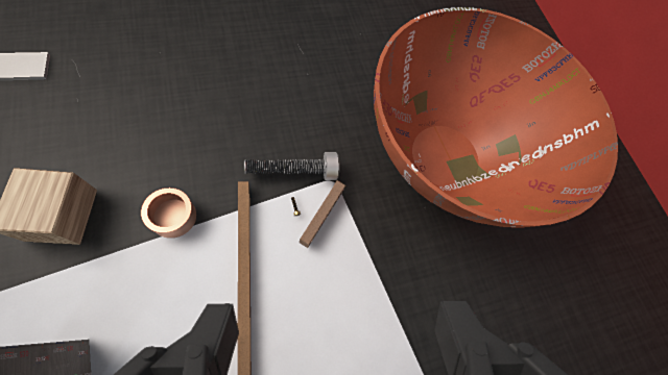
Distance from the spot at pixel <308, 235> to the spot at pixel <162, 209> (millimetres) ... 148
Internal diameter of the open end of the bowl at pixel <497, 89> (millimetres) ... 229
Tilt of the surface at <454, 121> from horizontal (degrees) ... 43
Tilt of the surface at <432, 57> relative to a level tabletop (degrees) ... 59
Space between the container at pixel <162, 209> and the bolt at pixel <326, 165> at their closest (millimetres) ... 59
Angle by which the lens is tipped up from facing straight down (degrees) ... 23
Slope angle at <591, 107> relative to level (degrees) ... 80
